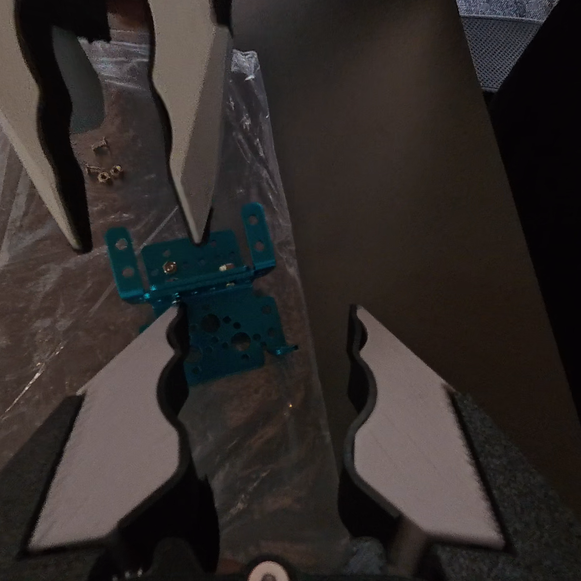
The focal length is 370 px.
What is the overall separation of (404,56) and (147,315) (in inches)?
8.41

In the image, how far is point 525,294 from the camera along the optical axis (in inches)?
7.36

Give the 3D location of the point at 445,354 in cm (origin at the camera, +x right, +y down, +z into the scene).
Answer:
(7.0, 3.1, 17.0)

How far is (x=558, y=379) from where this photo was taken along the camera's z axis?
0.557 ft

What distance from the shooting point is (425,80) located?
9.51 inches

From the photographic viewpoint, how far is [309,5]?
0.259 metres

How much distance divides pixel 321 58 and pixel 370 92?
1.43 inches

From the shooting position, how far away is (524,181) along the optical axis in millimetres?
219

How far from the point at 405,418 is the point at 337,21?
256mm

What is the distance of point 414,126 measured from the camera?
8.88 inches

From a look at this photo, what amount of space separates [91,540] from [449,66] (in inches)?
11.28

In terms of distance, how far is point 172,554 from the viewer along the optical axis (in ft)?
0.168

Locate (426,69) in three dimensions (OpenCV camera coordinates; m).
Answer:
(0.079, -0.125, 0.245)

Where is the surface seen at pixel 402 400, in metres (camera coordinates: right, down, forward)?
(0.026, 0.027, 0.087)

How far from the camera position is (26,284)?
0.163m

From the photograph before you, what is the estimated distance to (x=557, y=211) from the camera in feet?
0.651
